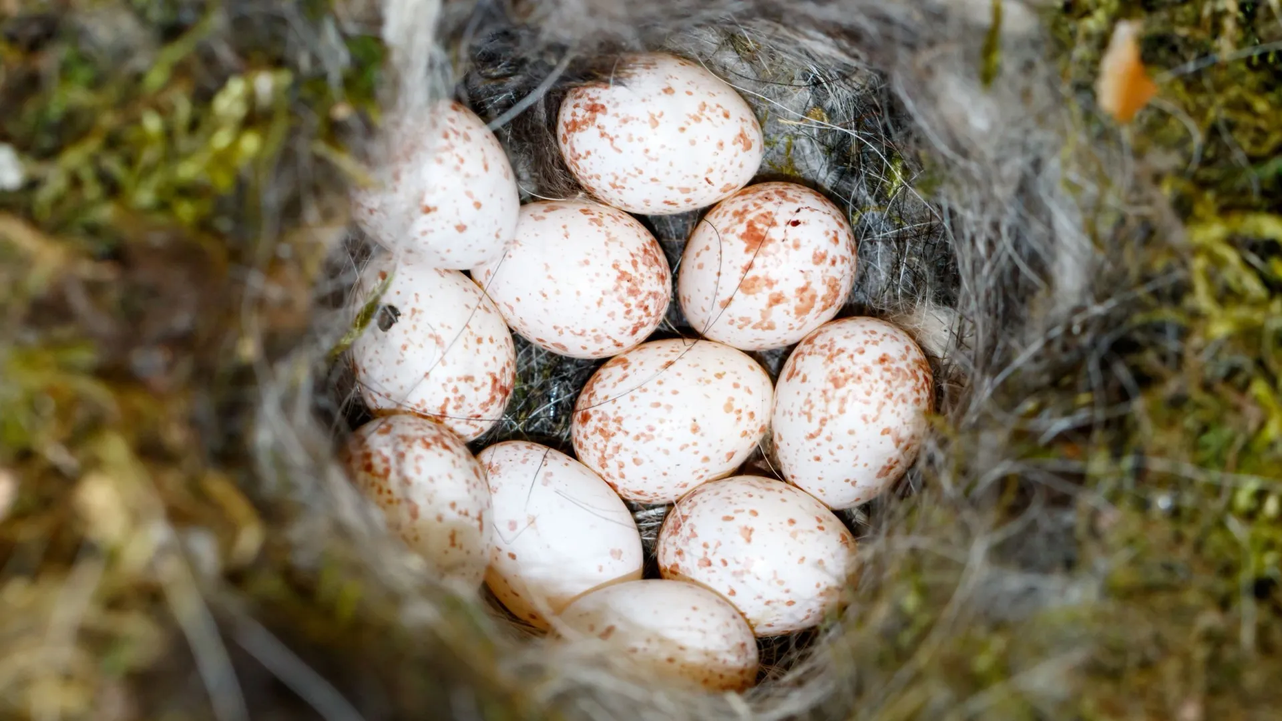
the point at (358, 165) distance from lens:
0.074 m.
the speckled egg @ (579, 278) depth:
0.094 m.
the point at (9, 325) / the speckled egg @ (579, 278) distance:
0.044 m.
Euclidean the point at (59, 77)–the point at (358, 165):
0.018 m.
